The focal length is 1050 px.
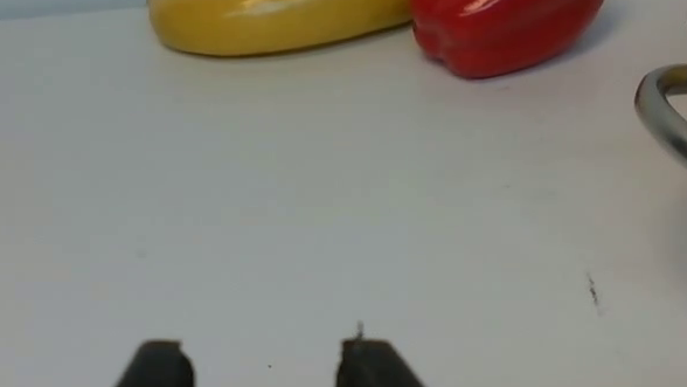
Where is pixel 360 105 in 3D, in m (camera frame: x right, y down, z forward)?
(0.008, -0.040, 0.481)

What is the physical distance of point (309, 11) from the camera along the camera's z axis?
0.506 meters

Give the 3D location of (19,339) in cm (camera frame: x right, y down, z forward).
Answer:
(-11.5, 5.2, 36.8)

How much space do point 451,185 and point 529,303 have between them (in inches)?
2.86

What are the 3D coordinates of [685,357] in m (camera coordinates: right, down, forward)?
(0.107, 0.052, 0.349)

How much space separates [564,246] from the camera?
0.395 metres

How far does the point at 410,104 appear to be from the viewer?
47.8 cm

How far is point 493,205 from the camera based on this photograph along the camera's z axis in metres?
0.417

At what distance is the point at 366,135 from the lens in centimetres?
46.1

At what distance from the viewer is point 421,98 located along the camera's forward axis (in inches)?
18.95

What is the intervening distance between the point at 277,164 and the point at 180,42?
112mm

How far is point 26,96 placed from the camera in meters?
0.505

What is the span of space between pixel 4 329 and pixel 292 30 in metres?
0.211

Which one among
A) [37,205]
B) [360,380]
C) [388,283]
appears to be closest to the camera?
[360,380]

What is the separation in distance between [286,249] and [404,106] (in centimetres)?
10.8

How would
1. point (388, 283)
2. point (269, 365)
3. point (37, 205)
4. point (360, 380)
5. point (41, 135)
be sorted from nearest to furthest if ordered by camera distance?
point (360, 380) < point (269, 365) < point (388, 283) < point (37, 205) < point (41, 135)

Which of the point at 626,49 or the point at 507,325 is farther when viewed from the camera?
the point at 626,49

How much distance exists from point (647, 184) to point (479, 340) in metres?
0.110

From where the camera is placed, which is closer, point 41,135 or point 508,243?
point 508,243

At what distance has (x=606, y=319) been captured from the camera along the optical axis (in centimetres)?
36.4

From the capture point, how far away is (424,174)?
0.435 m

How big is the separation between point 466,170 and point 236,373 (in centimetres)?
14.0
